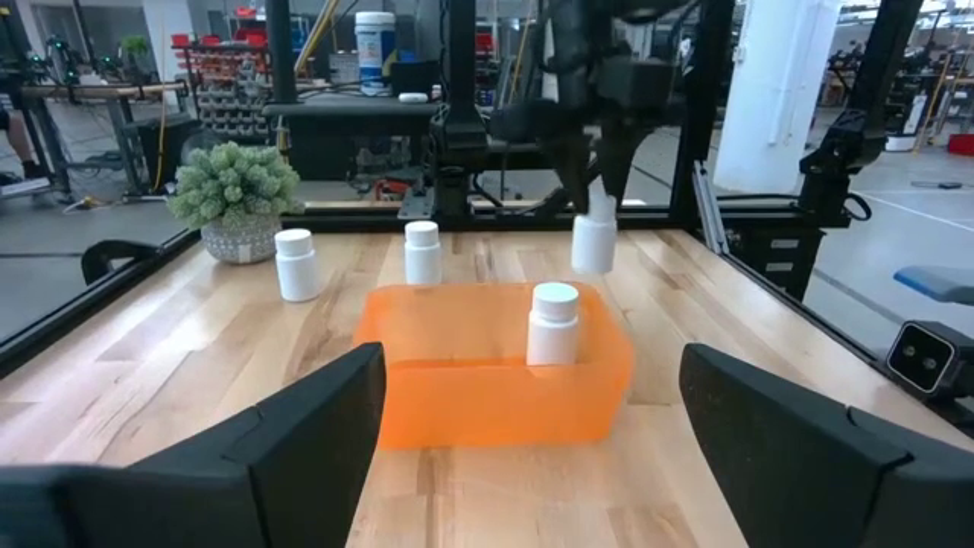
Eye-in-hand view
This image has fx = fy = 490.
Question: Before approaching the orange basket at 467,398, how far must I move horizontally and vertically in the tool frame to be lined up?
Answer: You'd move 26mm to the left and 131mm down.

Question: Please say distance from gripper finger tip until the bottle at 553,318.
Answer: 277mm from the fingertips.

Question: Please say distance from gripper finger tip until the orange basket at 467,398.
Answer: 227mm from the fingertips.

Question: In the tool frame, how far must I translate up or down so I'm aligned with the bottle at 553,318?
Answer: It's 105mm down in the gripper's frame.

